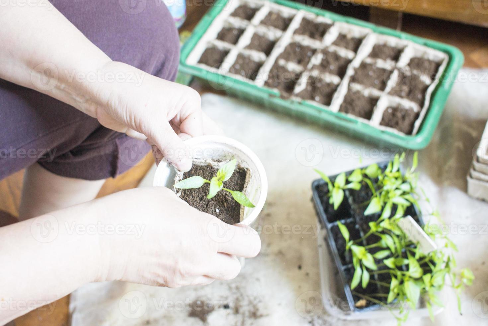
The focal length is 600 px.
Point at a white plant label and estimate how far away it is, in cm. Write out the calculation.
Location: (417, 234)
Opposite edges: (401, 218), (433, 250)
Size in the image = √((433 - 401)² + (250 - 218)²) = 45 px
Actual size ≈ 4.8 cm
Distance = focal length · actual size / size in the image = 600 · 4.8 / 45 = 64.0 cm
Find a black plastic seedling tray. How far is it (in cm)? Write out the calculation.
Location: (356, 233)
Opposite edges: (335, 174), (367, 309)
Size in the image = √((367 - 335)² + (309 - 174)²) = 139 px
Actual size ≈ 16.4 cm
Distance = focal length · actual size / size in the image = 600 · 16.4 / 139 = 70.8 cm
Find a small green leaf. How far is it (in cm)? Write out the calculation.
Location: (191, 183)
Opposite edges: (173, 186), (207, 180)
Size in the image = √((207 - 173)² + (186 - 180)²) = 35 px
Actual size ≈ 3.0 cm
Distance = focal length · actual size / size in the image = 600 · 3.0 / 35 = 51.4 cm
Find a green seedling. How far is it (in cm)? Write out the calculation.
Location: (217, 184)
Opposite edges: (176, 183), (253, 204)
Size in the image = √((253 - 176)² + (204 - 183)²) = 80 px
Actual size ≈ 7.0 cm
Distance = focal length · actual size / size in the image = 600 · 7.0 / 80 = 52.5 cm
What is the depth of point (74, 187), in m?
0.67
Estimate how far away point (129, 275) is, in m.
0.49
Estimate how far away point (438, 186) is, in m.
0.81
